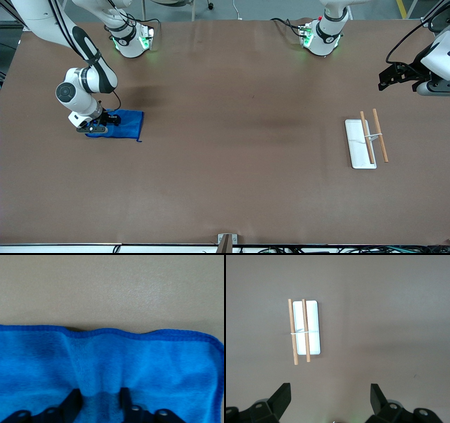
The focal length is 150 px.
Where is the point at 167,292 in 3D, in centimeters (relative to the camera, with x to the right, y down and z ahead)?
(4.9, -4.2, 13.6)

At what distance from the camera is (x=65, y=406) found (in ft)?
0.396

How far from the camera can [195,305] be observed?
0.139 meters

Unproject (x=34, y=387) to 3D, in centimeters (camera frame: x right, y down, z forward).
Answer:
(-7.2, 4.5, 14.0)

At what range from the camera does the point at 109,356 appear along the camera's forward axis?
137mm

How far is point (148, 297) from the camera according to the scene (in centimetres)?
13.6

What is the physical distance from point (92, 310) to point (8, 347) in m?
0.083

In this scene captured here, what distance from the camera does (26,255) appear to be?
0.126 m

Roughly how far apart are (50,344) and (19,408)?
0.068 meters

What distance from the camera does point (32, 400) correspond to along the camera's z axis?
141 mm

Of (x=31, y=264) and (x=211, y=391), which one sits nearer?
(x=31, y=264)

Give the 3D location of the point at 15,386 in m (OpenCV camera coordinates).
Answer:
(-0.089, 0.044, 0.138)

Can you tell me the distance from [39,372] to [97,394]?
5.7cm

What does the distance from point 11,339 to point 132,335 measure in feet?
0.353

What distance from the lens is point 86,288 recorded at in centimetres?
13.3

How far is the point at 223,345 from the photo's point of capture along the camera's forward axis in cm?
14.3

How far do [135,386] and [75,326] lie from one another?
7.9 cm

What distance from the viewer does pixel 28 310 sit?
0.133 m

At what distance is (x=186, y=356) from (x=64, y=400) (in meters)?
0.119
